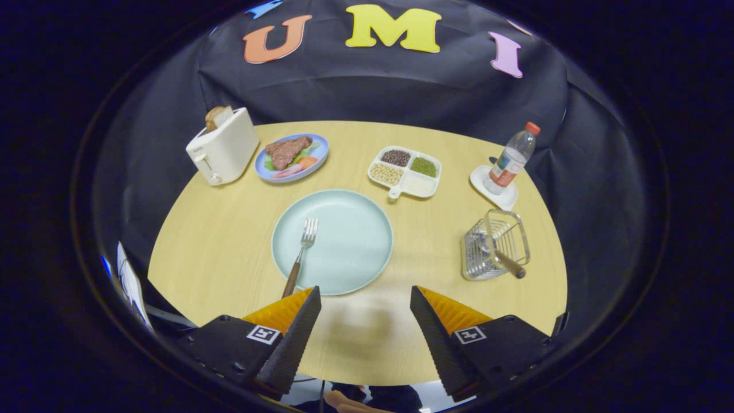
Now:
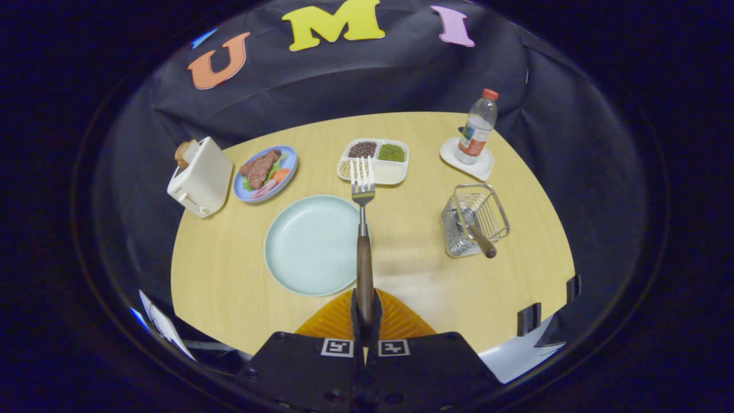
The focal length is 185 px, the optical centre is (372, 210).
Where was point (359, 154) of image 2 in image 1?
[392, 160]
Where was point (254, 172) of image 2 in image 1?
[280, 153]
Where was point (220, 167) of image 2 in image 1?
[247, 139]
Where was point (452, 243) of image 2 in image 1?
[469, 265]
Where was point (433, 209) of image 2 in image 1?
[455, 230]
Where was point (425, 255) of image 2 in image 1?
[441, 272]
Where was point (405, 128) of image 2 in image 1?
[440, 146]
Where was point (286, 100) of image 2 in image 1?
[330, 92]
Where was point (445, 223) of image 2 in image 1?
[466, 245]
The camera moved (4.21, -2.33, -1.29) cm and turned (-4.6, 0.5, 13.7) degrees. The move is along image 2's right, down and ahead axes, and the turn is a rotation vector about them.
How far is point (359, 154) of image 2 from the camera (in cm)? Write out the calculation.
In image 1: (392, 160)
Lens distortion: too large to triangulate
Depth ≈ 44.3 cm
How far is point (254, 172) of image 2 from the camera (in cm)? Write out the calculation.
In image 1: (280, 153)
Lens distortion: too large to triangulate
Depth ≈ 41.0 cm
